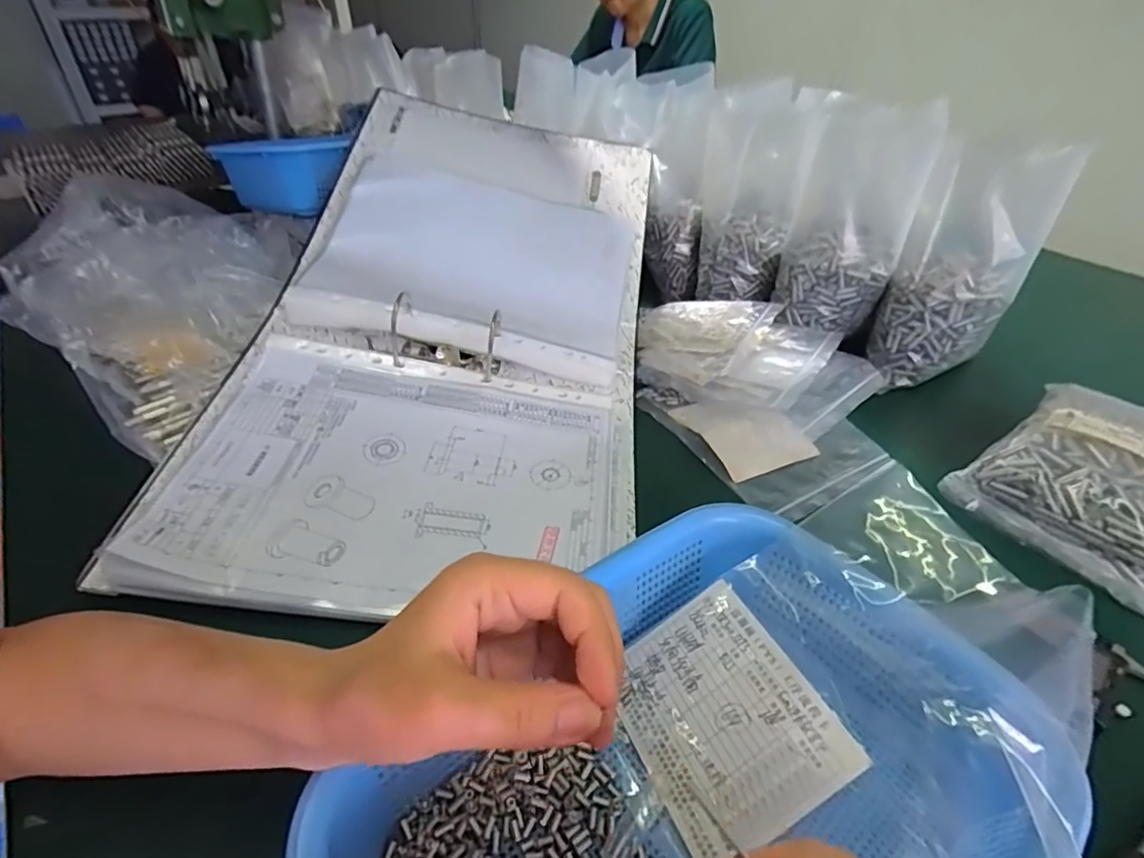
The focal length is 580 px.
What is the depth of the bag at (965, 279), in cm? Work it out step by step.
Endpoints: (1009, 146), (886, 391)
Real size ≈ 25.6 cm
Apparent size = √((1009 - 886)² + (391 - 146)²) = 274 px
Distance from the camera = focal length × real size / apparent size = 580 × 25.6 / 274 = 54.2 cm
